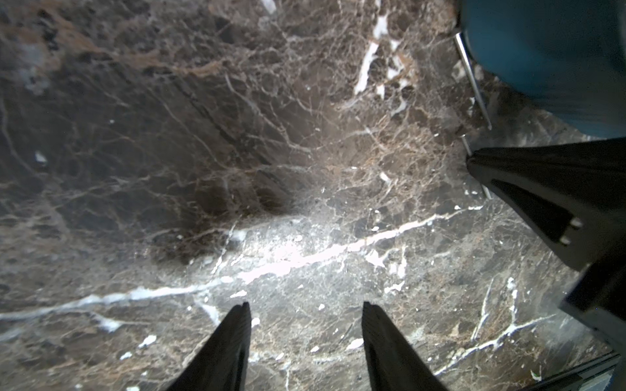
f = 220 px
[request] Which is farther away in this picture, the spot at pixel x=139, y=259 or the spot at pixel x=491, y=178?
[reply] It's the spot at pixel x=491, y=178.
[request] How much distance separates the camera from the spot at pixel x=532, y=223 (mm)? A rough figure will do.
[reply] Approximately 136 mm.
[request] Please tell me whether the spot at pixel x=514, y=196 or the spot at pixel x=393, y=281 is farther from the camera.
[reply] The spot at pixel x=393, y=281, I'd say.
[request] Compared to the spot at pixel x=167, y=239, how much farther from the lens is the spot at pixel x=414, y=44 (mm)? A rough figure will do.
[reply] Looks like 20 mm.
[request] Distance from the spot at pixel x=532, y=223 to the spot at pixel x=167, y=239 (mm)? A rough figure will do.
[reply] Roughly 203 mm.
[request] Straight-line distance, the spot at pixel x=414, y=44 to the spot at pixel x=393, y=281 (mm)? A rough figure will do.
[reply] Roughly 149 mm in a straight line.
